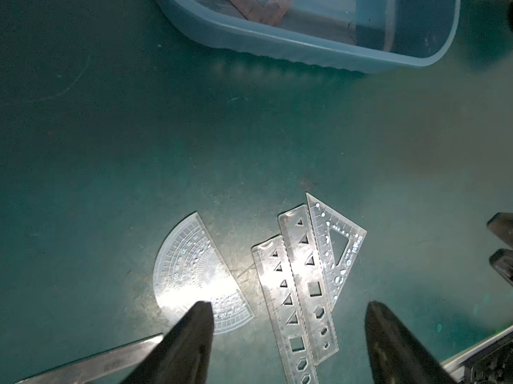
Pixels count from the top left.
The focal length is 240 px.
Looking at the image, how far left or right of the fingertips is the rulers in mm?
Right 9 mm.

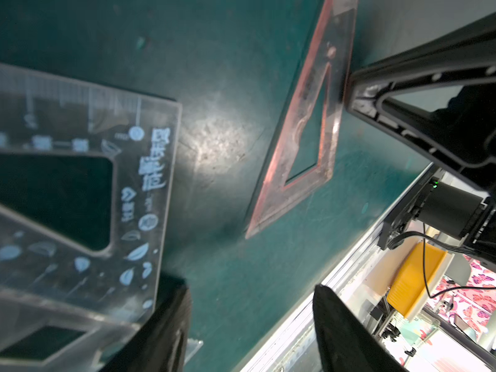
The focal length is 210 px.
Looking at the image, how far left or right of the fingertips is the pinkish set square @ column 299, row 144 in mm?
Right 23 mm.

